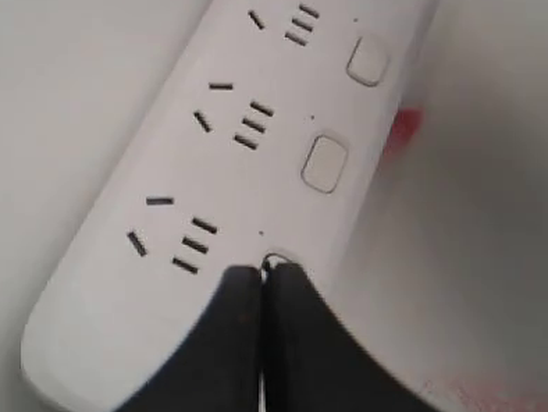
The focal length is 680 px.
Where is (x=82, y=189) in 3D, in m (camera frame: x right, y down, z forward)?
(-0.065, -0.006, 0.233)

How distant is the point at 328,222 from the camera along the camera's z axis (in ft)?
0.722

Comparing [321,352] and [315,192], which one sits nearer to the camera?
[321,352]

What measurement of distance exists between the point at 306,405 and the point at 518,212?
0.724ft

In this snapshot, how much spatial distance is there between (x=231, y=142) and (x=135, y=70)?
0.059 meters

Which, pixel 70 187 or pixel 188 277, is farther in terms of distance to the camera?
pixel 70 187

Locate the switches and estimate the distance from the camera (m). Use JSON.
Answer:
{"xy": [327, 164], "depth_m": 0.228}

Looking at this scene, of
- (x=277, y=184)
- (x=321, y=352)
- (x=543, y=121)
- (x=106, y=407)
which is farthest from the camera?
(x=543, y=121)

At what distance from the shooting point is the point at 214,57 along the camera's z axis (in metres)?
0.230

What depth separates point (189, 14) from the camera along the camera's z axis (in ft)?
0.877

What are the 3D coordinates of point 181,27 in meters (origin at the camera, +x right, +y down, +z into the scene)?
(-0.036, -0.070, 0.264)

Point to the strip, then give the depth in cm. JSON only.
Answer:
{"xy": [178, 155], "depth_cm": 21.4}

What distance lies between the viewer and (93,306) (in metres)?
0.192

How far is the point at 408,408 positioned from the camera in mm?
74

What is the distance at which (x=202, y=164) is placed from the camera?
0.705 feet

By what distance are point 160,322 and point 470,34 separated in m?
0.192

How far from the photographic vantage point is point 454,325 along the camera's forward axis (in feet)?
0.823

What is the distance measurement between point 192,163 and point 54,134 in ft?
0.192

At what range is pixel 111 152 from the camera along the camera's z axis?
0.239 m
